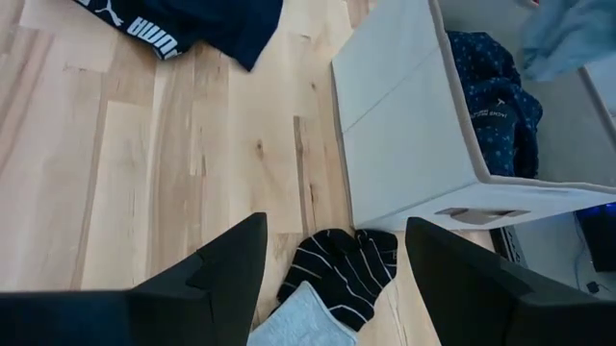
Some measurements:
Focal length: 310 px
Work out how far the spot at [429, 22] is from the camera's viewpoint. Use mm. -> 313 millimeters
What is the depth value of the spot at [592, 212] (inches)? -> 84.0 inches
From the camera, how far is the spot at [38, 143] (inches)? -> 11.7 inches
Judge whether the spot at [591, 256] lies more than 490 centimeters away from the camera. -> No
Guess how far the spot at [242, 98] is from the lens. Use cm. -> 41.7 centimeters
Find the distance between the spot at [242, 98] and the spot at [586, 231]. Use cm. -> 271.2 centimeters
